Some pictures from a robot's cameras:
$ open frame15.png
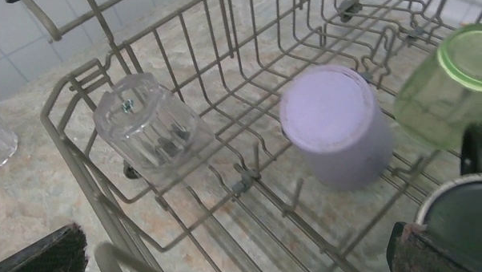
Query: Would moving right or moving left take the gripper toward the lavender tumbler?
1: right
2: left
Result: 1
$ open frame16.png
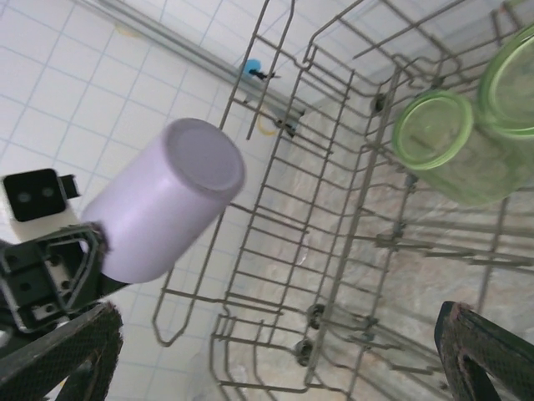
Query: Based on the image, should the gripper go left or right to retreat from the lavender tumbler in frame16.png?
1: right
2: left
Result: 1
